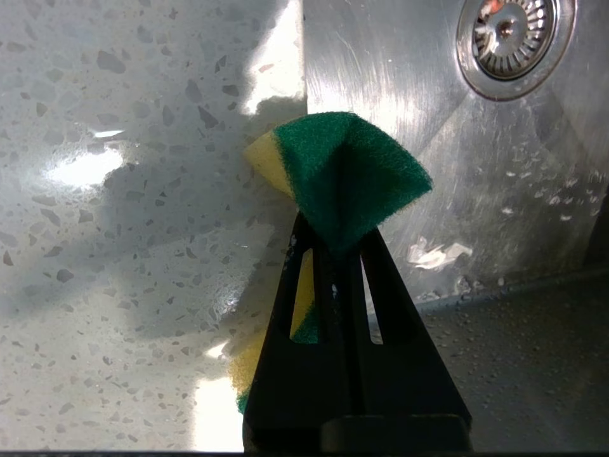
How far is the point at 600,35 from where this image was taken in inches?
15.34

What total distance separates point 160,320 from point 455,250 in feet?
1.20

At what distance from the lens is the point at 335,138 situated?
109 millimetres

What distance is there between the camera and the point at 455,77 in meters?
0.37

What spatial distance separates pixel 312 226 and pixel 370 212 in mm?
15

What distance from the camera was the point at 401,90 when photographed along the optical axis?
1.181 ft

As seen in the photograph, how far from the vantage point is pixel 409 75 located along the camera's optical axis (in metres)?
0.36

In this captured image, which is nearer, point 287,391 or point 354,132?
point 287,391

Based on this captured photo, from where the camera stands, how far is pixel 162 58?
0.324 ft

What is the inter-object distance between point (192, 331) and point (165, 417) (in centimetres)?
3.6

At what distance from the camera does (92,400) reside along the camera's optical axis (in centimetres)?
12.8

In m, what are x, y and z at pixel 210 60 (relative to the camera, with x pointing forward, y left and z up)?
(0.102, 0.023, 0.042)

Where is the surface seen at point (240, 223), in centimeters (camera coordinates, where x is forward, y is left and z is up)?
(12.0, 1.9, 0.2)

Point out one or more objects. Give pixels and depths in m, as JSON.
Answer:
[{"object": "green-and-yellow sponge", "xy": [342, 171], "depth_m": 0.109}]

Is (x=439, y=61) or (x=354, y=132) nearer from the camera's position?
(x=354, y=132)

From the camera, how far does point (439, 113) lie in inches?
14.80

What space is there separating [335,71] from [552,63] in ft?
0.69

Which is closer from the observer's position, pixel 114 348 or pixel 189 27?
pixel 189 27
